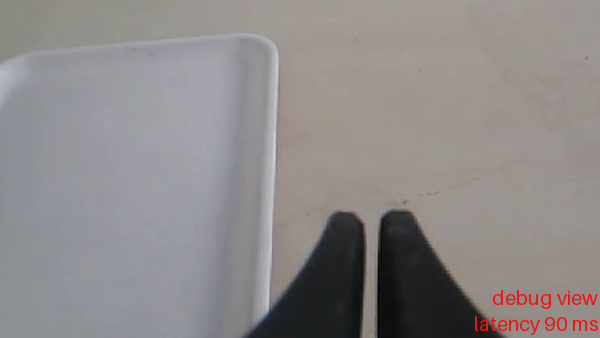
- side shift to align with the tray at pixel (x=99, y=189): left: 14.8 centimeters
